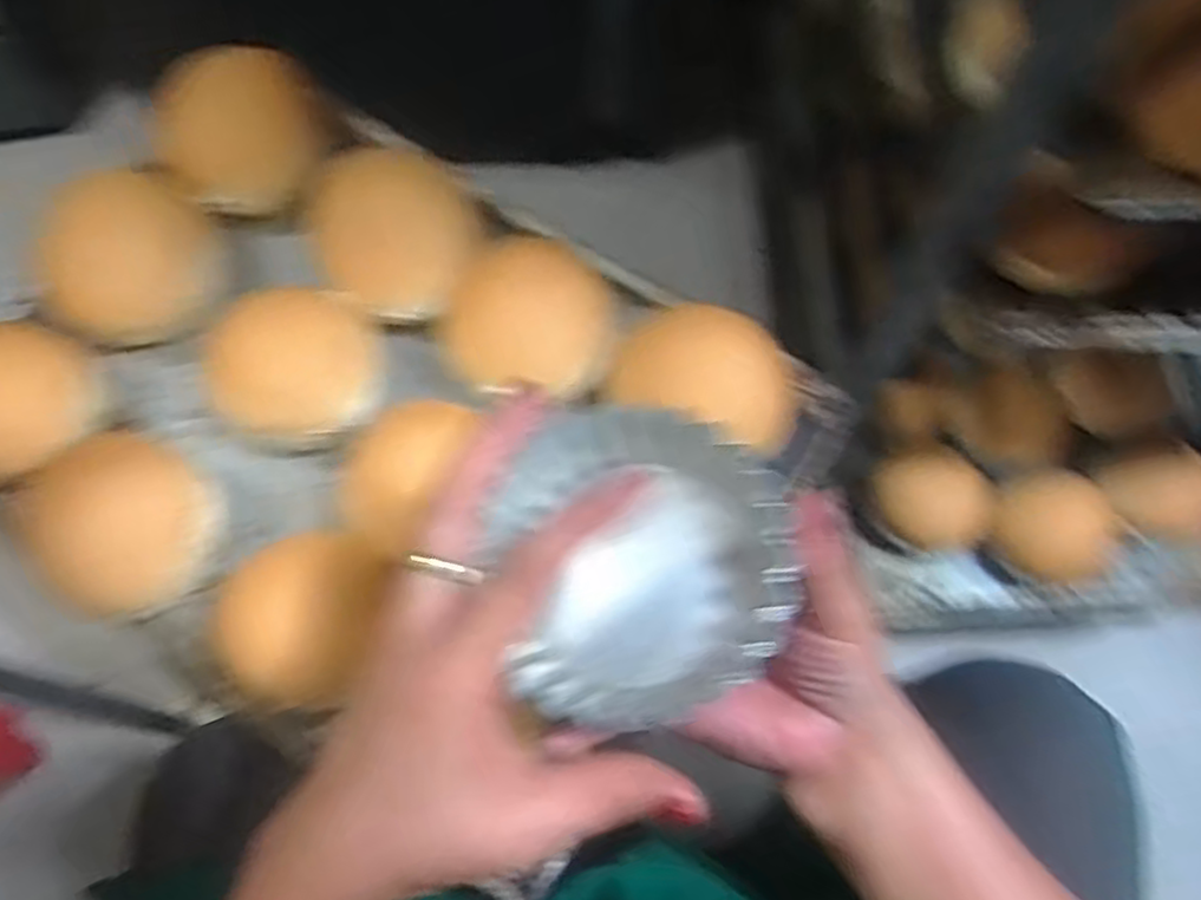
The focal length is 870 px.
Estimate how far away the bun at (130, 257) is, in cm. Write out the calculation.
Edge pixels: (31, 259), (229, 259)
True size ≈ 11.2 cm
Size in the image = 229 − 31 = 198 px
Distance from the camera = focal length × true size ÷ size in the image = 870 × 11.2 ÷ 198 = 49.2 cm
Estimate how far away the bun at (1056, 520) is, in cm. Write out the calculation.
Edge pixels: (989, 528), (1125, 528)
True size ≈ 10.9 cm
Size in the image = 1125 − 989 = 136 px
Distance from the camera = focal length × true size ÷ size in the image = 870 × 10.9 ÷ 136 = 69.7 cm
